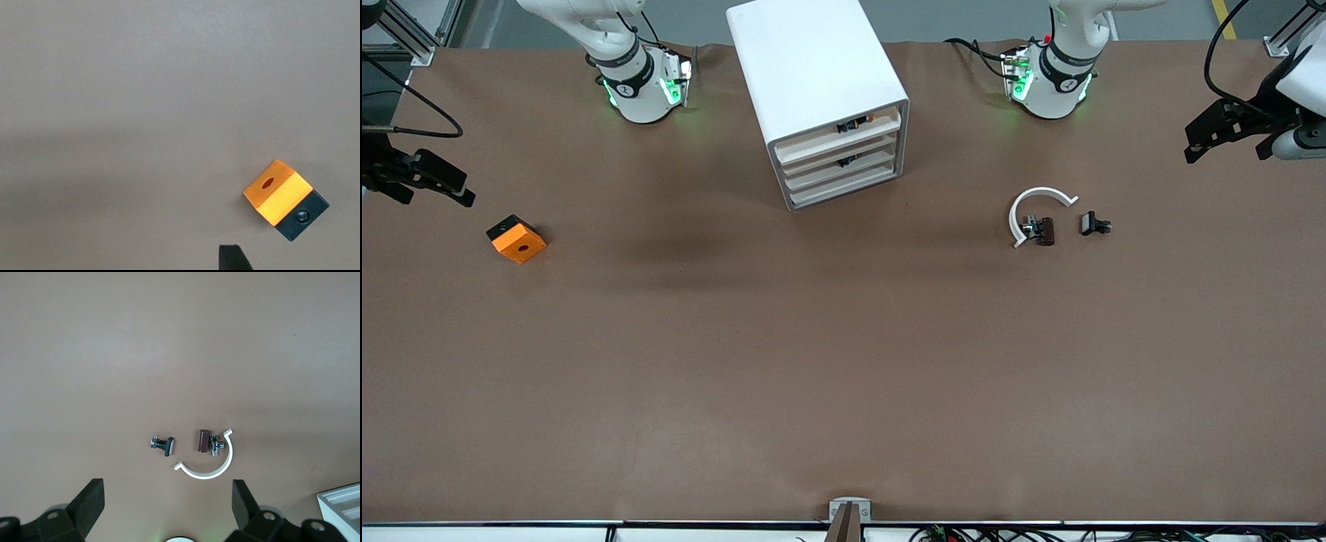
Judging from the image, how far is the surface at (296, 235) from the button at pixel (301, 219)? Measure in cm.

2.2 cm

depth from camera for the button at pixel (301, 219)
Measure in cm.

55.4 cm

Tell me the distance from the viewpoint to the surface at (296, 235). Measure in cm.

55.7 cm

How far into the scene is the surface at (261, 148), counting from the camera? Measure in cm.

61.0 cm

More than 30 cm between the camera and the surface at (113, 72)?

Yes

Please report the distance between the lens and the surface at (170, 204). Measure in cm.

61.3 cm

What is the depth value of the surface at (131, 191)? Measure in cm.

60.5 cm

